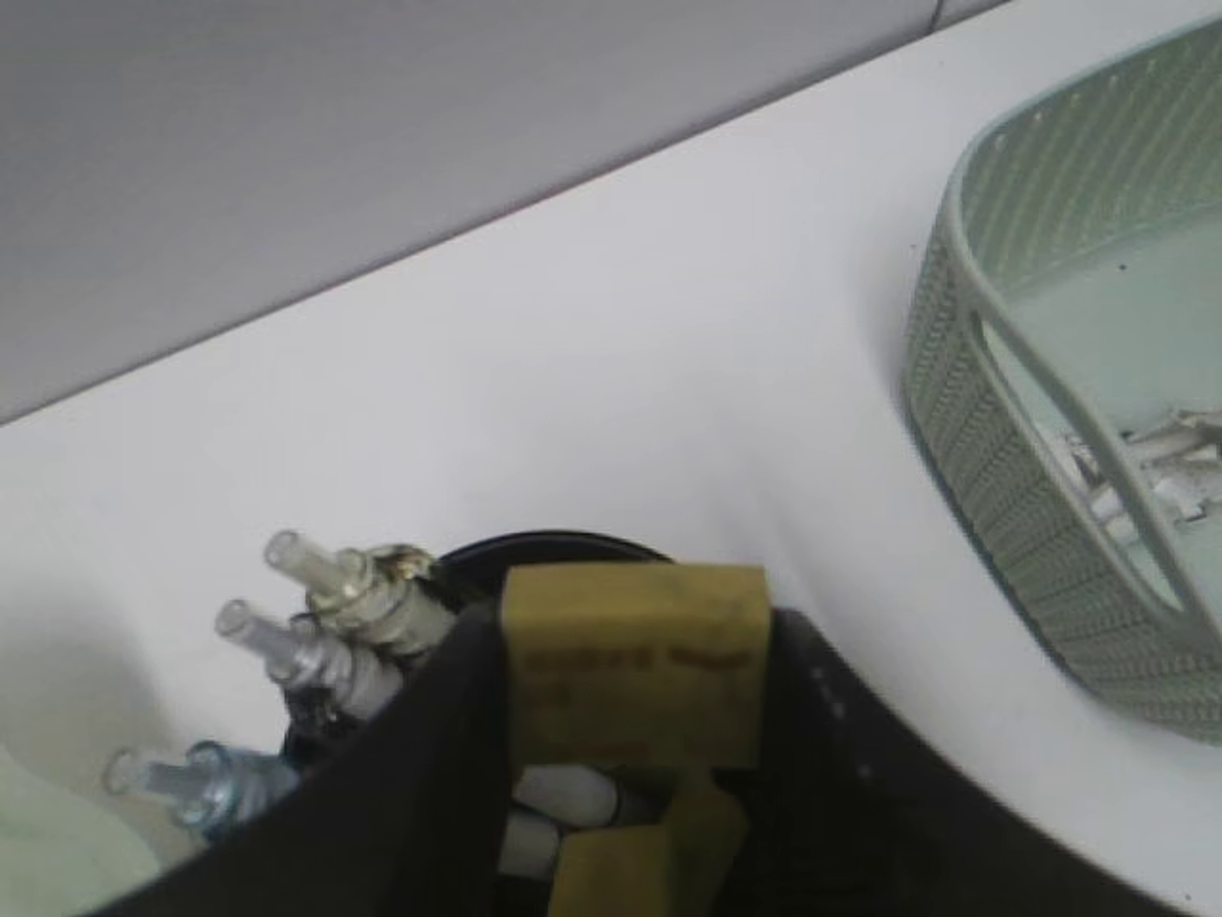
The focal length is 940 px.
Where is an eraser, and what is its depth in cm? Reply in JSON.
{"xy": [634, 660], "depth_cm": 10.8}
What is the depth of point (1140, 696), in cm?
20.9
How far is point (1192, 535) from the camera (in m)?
0.256
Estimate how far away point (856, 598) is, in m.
0.255
